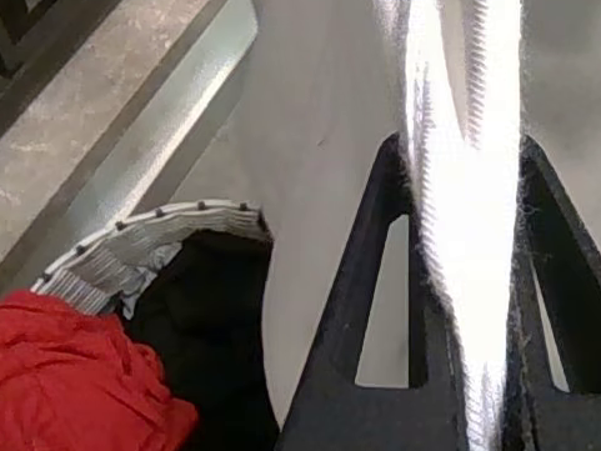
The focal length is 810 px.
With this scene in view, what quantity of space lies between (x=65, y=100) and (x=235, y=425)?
448mm

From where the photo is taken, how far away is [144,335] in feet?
2.60

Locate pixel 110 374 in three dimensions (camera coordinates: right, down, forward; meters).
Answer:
(-0.162, 0.128, 0.730)

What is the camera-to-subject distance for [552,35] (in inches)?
57.85

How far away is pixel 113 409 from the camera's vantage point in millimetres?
719

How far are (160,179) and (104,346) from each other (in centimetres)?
44.9

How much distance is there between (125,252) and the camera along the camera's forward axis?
83.3 centimetres

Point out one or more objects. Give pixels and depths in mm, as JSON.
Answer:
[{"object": "laundry basket", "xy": [135, 252], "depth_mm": 837}]

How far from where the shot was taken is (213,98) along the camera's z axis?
1.22 m

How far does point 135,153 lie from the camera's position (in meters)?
1.07

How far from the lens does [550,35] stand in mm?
1470

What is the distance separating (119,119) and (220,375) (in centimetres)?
36.6

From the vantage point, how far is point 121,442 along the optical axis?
27.88 inches

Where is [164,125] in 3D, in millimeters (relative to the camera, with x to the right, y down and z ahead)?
(-182, -135, 1123)
